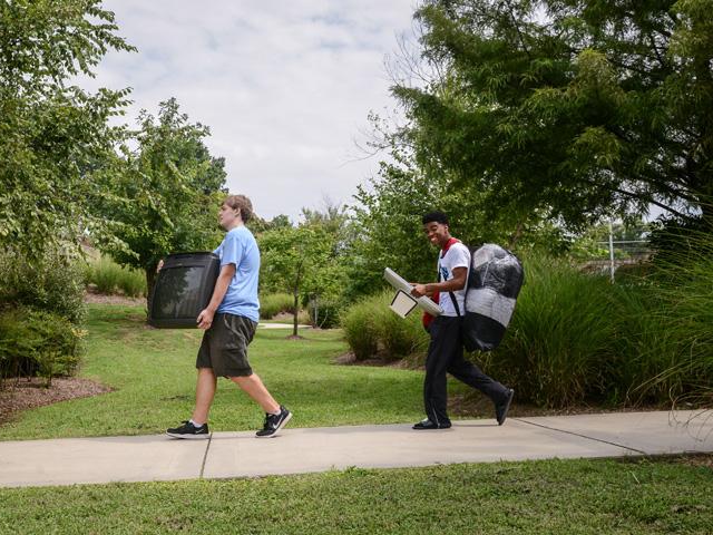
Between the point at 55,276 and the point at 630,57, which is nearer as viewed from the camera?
the point at 630,57

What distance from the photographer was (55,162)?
11.2 m

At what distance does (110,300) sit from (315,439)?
27.5 m

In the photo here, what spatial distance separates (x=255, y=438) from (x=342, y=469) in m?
1.51

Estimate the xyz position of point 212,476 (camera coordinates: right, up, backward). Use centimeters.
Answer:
(-90, -130, -493)

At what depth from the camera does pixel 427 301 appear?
6656mm

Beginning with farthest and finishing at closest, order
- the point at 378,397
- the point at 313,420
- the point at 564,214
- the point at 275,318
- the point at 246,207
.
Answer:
the point at 275,318 → the point at 564,214 → the point at 378,397 → the point at 313,420 → the point at 246,207

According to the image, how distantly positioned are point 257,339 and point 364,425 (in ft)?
64.7

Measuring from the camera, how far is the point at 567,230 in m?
14.2

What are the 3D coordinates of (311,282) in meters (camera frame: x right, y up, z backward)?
(-1.82, -0.61, -31.93)

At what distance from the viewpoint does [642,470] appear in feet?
15.9

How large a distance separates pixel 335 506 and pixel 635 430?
3.34 m

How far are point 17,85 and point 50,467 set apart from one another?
7.13m

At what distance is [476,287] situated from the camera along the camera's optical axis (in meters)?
6.77

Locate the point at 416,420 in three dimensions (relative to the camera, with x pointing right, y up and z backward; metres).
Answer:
(0.58, -1.49, -7.72)

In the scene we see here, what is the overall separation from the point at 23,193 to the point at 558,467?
683cm

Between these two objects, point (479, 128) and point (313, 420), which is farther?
point (479, 128)

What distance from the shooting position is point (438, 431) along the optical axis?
21.7ft

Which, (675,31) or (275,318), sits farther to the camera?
(275,318)

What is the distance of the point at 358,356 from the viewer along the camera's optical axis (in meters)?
18.5

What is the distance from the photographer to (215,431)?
7189mm

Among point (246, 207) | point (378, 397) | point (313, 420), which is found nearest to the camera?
point (246, 207)

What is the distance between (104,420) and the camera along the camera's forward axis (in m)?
8.37
